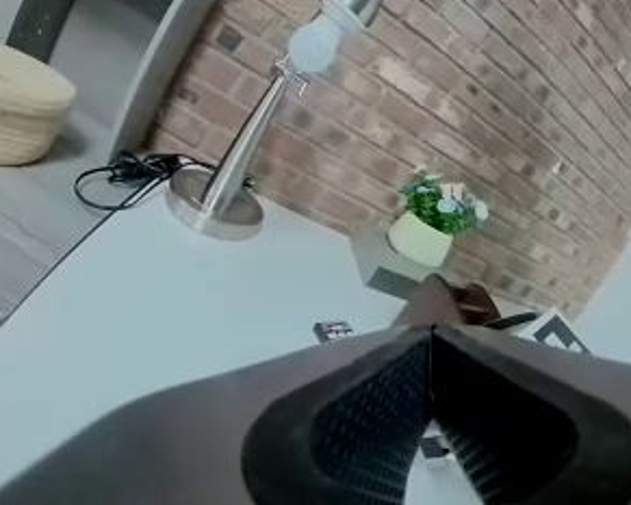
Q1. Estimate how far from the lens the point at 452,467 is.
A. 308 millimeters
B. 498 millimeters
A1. A

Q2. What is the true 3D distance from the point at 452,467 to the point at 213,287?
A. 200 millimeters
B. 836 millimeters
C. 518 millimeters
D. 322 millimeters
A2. D

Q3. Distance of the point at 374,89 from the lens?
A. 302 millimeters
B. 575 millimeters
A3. B

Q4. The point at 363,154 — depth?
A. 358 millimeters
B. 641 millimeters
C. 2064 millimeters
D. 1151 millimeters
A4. B

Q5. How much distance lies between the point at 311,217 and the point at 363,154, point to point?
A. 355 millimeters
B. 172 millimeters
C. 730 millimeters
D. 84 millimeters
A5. B

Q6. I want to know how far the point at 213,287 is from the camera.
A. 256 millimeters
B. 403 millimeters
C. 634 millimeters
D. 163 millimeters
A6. B

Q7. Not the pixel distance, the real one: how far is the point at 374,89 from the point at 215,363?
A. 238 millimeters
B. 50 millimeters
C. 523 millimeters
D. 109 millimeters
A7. C

